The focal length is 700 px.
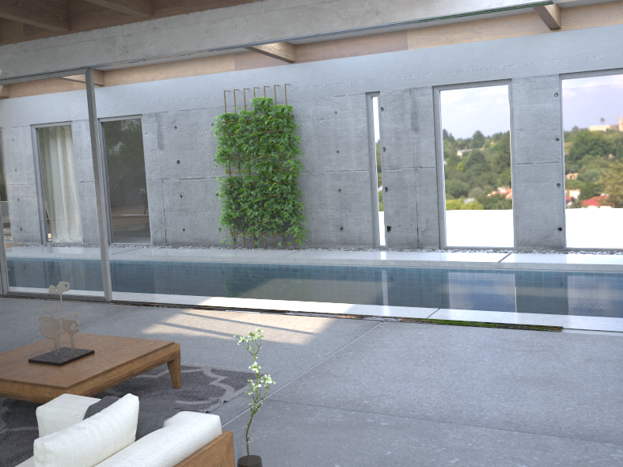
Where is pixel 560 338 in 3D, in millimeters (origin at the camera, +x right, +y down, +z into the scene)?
(2036, 856, 5717)

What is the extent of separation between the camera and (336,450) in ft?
12.7

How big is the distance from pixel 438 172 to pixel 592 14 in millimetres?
3044

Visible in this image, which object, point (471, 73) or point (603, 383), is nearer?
point (603, 383)

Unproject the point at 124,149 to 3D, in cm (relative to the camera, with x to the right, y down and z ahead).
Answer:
(-357, -160, 1347)

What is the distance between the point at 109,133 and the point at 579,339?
1036cm

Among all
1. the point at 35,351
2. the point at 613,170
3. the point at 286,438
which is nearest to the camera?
the point at 286,438

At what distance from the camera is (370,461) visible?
3724mm

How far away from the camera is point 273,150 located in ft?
38.3

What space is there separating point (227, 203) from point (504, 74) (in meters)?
5.05

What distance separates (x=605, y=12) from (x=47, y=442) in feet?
29.9

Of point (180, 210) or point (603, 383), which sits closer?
point (603, 383)

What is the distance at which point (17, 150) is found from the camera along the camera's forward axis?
8798mm

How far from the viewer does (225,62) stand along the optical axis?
1218cm

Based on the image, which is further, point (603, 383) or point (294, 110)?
point (294, 110)

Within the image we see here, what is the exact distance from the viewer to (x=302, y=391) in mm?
4868

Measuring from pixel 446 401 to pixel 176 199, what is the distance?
30.3 ft

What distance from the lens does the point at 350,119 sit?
11.1m

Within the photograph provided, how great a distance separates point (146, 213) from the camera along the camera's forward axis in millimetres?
13416

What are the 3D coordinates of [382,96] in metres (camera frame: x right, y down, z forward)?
(1.11, -2.12, 10.81)

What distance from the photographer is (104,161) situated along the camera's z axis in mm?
13736

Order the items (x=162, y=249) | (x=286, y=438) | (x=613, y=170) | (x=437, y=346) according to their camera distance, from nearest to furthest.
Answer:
(x=286, y=438)
(x=437, y=346)
(x=613, y=170)
(x=162, y=249)

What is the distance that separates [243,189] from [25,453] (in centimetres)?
814
